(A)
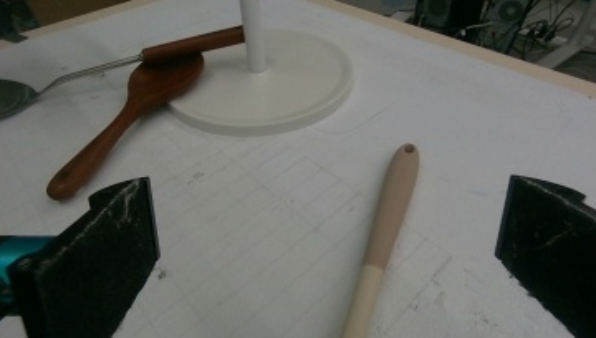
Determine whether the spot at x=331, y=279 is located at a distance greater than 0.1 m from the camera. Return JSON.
{"value": true}

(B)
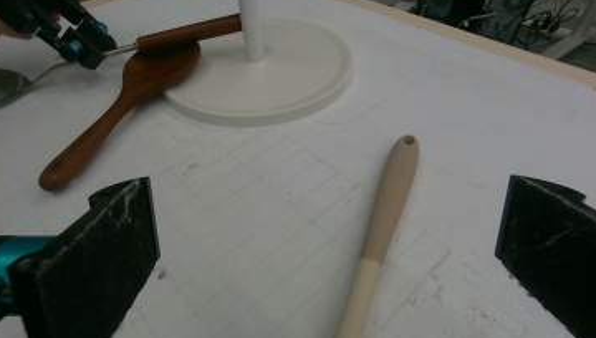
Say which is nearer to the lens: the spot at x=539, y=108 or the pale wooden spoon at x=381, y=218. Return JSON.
{"value": "pale wooden spoon at x=381, y=218"}

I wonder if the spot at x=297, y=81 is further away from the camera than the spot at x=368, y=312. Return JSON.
{"value": true}

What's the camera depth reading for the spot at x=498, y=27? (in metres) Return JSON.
{"value_m": 1.528}

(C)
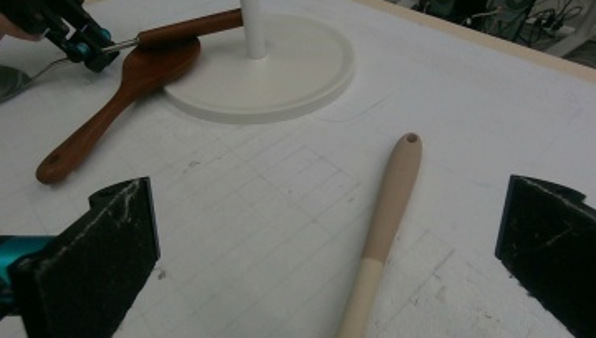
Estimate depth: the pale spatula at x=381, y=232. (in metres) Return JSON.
{"value_m": 0.218}

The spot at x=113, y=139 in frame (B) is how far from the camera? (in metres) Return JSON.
{"value_m": 0.317}

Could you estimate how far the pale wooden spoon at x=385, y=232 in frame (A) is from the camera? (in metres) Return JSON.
{"value_m": 0.230}

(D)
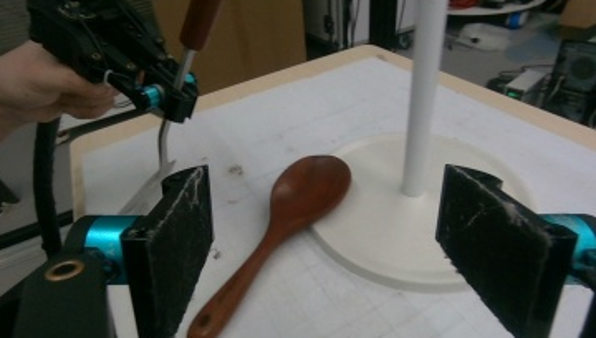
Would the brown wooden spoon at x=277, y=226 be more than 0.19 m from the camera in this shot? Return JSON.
{"value": true}

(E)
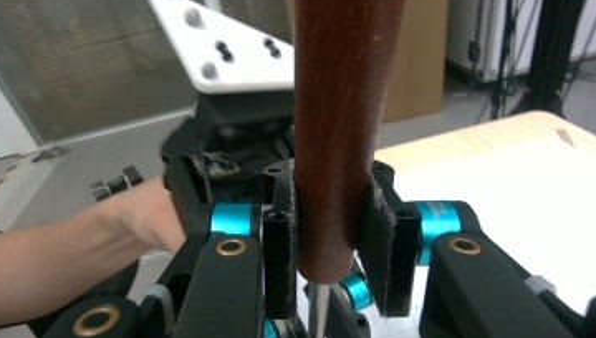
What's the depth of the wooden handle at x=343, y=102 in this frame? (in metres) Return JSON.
{"value_m": 0.075}

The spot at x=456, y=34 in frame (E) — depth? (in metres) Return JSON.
{"value_m": 2.107}

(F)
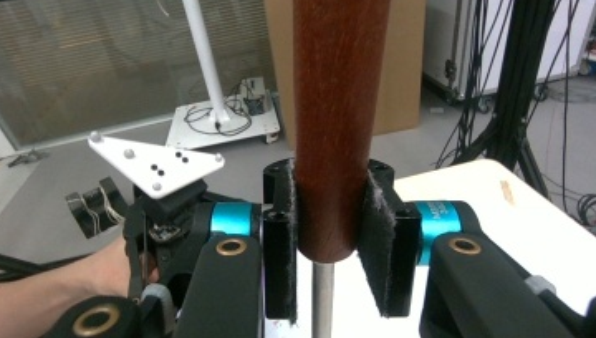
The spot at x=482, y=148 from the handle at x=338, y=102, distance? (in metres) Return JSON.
{"value_m": 1.431}

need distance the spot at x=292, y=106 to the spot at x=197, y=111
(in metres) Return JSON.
{"value_m": 0.834}

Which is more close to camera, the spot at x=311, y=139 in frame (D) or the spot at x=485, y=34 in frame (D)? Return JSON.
{"value": "spot at x=311, y=139 in frame (D)"}

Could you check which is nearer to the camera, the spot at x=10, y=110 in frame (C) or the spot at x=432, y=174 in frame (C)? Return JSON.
{"value": "spot at x=432, y=174 in frame (C)"}

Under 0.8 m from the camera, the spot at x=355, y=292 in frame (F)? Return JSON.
{"value": true}

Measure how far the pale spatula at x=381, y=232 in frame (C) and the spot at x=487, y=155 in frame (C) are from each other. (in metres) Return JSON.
{"value_m": 0.131}

